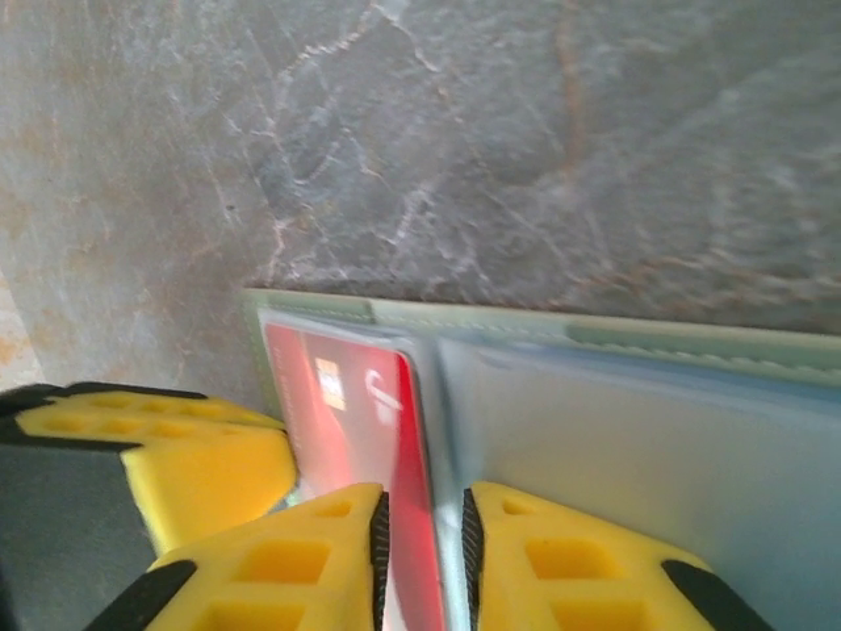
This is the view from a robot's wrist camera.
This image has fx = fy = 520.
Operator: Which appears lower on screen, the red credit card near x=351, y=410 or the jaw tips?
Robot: The jaw tips.
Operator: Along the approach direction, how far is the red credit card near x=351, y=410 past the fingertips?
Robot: 2.1 cm.
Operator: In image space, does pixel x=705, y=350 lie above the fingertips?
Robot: Yes.
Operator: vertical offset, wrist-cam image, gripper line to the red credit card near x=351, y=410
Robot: Up: 0.5 cm.
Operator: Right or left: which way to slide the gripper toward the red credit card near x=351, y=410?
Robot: Left.
